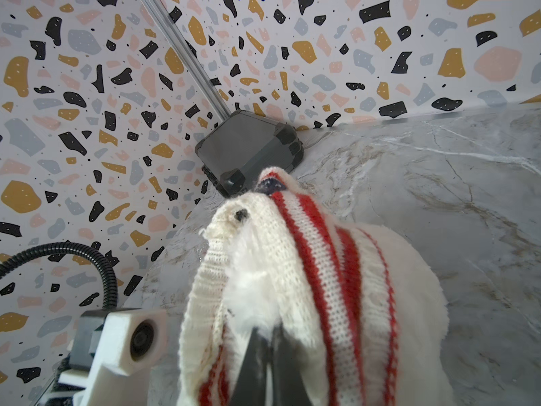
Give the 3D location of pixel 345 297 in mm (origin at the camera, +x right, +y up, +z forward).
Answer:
(28, -33, 87)

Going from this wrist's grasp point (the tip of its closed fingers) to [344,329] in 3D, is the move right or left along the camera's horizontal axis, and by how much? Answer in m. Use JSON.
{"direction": "right", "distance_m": 0.029}

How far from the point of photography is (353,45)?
0.48 metres

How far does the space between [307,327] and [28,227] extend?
0.70 meters

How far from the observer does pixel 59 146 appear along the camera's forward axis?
534 millimetres

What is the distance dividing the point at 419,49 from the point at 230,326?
0.55 m

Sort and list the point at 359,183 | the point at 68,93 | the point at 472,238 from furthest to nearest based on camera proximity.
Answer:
the point at 68,93 > the point at 359,183 > the point at 472,238

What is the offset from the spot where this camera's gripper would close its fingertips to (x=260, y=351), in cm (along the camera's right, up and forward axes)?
(-0.2, 0.4, -1.9)

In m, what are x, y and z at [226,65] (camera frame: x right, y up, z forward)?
(-0.133, 0.386, 0.681)

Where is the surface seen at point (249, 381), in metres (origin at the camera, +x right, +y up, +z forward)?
(-0.006, -0.046, 0.064)

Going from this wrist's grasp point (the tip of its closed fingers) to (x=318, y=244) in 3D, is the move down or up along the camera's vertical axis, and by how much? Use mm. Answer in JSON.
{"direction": "up", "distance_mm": 33}

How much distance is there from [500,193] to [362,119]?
343mm

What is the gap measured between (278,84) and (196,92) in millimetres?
295

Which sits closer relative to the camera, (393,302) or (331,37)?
(393,302)

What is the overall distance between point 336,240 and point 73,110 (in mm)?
709

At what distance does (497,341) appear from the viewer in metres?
0.24

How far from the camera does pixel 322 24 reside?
481mm

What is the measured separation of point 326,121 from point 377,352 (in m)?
0.63

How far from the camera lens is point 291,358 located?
72 millimetres

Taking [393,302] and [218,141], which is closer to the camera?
[393,302]

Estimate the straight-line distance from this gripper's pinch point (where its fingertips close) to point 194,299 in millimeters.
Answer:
41

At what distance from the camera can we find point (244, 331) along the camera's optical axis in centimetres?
9.5

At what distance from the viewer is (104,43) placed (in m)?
0.57

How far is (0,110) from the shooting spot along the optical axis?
46.6 cm

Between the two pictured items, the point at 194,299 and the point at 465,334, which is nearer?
the point at 194,299

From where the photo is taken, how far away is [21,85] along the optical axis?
0.48m

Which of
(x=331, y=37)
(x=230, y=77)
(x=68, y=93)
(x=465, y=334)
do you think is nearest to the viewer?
(x=465, y=334)
